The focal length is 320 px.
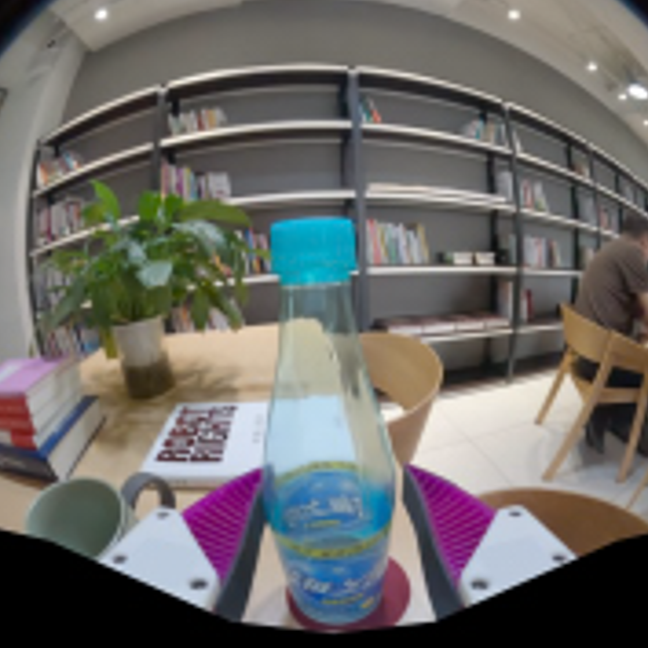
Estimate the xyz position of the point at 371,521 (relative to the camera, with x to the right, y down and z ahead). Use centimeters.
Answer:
(1.9, 8.1, 11.2)

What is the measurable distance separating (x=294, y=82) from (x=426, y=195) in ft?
3.56

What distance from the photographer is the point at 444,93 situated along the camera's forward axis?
5.173ft

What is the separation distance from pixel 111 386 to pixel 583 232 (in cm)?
333.2

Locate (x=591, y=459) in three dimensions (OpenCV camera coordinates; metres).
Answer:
(1.283, 0.628, 1.004)

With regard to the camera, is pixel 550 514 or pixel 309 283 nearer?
pixel 309 283

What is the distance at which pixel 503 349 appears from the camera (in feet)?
7.53

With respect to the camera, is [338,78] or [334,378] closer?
[334,378]

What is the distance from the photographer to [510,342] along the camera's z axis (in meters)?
1.92

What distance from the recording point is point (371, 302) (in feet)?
6.74

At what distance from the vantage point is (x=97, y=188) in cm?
36.1

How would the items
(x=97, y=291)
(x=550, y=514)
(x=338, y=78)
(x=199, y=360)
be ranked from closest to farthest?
(x=550, y=514), (x=97, y=291), (x=199, y=360), (x=338, y=78)

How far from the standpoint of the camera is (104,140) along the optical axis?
1.48 meters

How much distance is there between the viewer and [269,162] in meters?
1.73

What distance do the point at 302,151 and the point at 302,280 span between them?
1.94m

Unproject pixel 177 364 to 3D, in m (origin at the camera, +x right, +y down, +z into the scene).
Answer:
(-0.319, 0.083, 0.642)

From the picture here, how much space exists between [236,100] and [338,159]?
78.6 cm

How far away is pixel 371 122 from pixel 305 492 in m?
1.92

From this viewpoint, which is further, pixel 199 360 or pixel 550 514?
pixel 199 360

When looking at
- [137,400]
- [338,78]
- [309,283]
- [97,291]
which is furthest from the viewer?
[338,78]

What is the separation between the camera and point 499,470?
1170 mm

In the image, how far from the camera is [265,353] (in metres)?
0.68

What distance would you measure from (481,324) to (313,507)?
2022 millimetres
